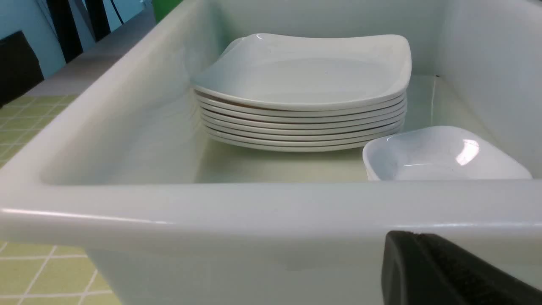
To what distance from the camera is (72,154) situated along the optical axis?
216 mm

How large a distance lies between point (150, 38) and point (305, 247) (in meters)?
0.309

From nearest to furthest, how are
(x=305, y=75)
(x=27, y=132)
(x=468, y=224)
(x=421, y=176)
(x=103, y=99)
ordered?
(x=468, y=224)
(x=103, y=99)
(x=421, y=176)
(x=305, y=75)
(x=27, y=132)

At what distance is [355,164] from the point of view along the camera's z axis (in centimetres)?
40.1

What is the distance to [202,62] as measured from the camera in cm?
46.8

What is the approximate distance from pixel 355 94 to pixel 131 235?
29.0cm

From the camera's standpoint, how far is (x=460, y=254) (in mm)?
85

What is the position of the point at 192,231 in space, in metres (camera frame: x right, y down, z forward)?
(-0.029, 0.027, 0.137)

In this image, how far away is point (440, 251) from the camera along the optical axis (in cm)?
8.8

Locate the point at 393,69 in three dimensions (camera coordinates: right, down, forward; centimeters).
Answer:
(13.6, -9.8, 43.0)

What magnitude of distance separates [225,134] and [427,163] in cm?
20.4

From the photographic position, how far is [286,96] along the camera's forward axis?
39.1 cm

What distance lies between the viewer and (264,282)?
0.578 ft

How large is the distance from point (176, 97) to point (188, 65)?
0.197 ft

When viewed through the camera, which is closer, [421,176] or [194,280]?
[194,280]

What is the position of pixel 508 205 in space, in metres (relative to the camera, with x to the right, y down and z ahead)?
(0.084, 0.017, 0.136)

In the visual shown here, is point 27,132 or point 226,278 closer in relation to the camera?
point 226,278

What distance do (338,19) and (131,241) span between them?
49.7cm

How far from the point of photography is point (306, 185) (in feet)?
0.489

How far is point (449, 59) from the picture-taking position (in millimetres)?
547

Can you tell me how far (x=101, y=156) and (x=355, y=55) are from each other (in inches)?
14.05

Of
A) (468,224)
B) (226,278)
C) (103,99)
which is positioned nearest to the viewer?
(468,224)

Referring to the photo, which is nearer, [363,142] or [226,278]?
[226,278]
